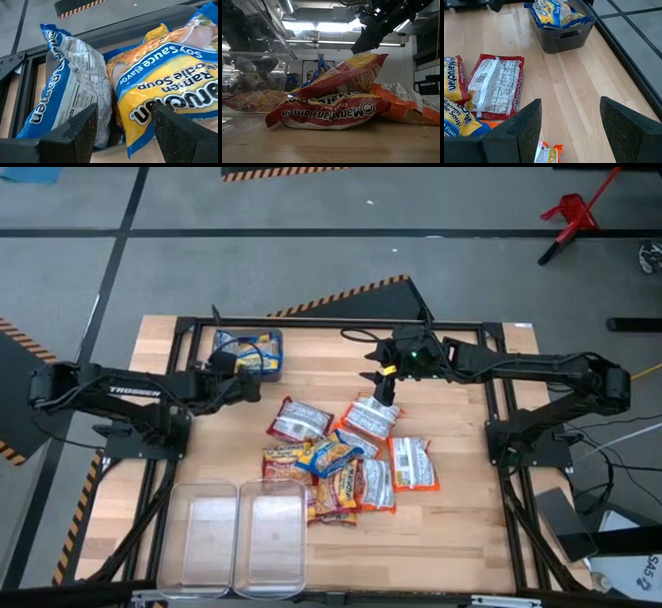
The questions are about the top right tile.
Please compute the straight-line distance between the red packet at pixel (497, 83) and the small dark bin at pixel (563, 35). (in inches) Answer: Approximately 7.1 in.
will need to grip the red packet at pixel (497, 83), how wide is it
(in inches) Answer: It's about 4.2 in across.
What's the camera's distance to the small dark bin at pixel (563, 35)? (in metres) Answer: The camera is 0.342 m from the small dark bin at pixel (563, 35).
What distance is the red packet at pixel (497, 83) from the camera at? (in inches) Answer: Close to 11.6 in.
